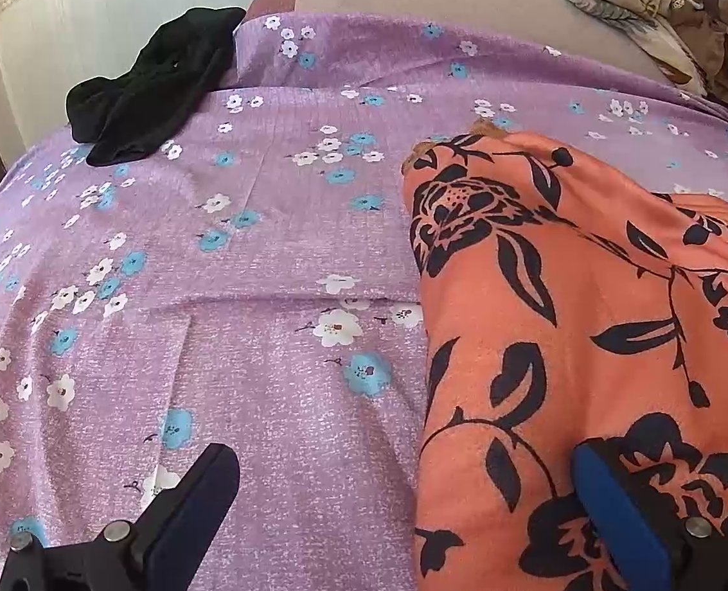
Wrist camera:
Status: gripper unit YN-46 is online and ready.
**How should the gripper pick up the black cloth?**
Pinch a raised fold and lift gently.

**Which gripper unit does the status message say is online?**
Unit YN-46.

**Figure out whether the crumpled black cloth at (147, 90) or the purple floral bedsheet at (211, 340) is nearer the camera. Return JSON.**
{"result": "purple floral bedsheet"}

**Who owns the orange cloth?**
The photo doesn't show who owns it, so I can't tell.

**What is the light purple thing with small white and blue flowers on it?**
It looks like a floral sheet spread over a bed.

